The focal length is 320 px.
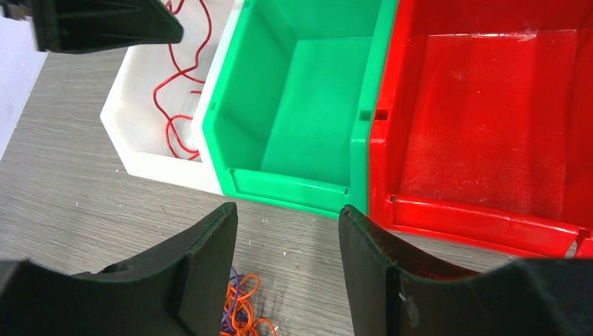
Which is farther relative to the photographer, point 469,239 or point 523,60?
point 523,60

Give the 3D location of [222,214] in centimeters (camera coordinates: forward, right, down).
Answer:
(12.4, -2.9, 1.8)

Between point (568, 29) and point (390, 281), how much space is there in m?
0.260

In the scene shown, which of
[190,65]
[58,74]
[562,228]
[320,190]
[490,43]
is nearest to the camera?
[562,228]

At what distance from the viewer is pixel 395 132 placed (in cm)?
19.8

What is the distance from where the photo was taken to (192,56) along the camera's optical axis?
1.167 ft

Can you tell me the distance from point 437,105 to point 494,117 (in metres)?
0.040

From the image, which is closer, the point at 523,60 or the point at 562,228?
the point at 562,228

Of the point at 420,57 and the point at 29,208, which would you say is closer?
the point at 420,57

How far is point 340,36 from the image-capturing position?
297 mm

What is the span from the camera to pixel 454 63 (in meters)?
0.251

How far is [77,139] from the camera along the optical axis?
0.419 meters

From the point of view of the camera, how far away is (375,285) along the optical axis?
0.276 ft

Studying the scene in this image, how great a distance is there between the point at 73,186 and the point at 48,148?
9.6 centimetres

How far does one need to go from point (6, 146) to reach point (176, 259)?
0.589 metres

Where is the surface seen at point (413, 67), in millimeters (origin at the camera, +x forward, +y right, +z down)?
(221, 81, -69)

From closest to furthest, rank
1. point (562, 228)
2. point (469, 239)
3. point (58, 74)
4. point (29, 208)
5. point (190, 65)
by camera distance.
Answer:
point (562, 228) → point (469, 239) → point (190, 65) → point (29, 208) → point (58, 74)

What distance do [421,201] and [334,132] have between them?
107mm

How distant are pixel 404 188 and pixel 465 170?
1.69 inches

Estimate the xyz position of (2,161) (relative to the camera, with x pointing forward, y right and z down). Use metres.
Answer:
(0.477, -0.450, -0.010)

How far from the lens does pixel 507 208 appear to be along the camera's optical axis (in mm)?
208

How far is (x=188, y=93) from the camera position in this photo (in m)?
0.355

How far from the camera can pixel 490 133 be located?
226 mm
